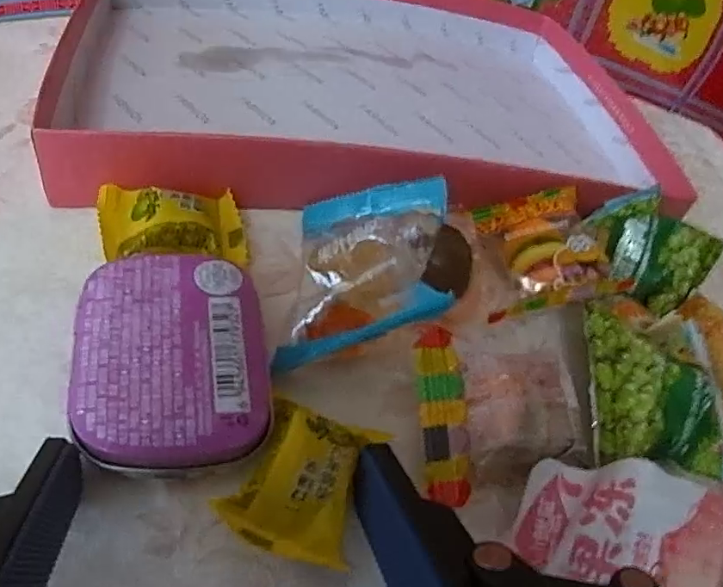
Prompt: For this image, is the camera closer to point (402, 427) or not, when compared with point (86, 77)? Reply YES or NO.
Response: YES

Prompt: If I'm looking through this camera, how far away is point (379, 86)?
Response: 243 mm

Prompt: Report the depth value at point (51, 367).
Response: 120 mm

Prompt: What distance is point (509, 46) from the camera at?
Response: 318 mm

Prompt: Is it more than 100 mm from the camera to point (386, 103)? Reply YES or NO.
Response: YES

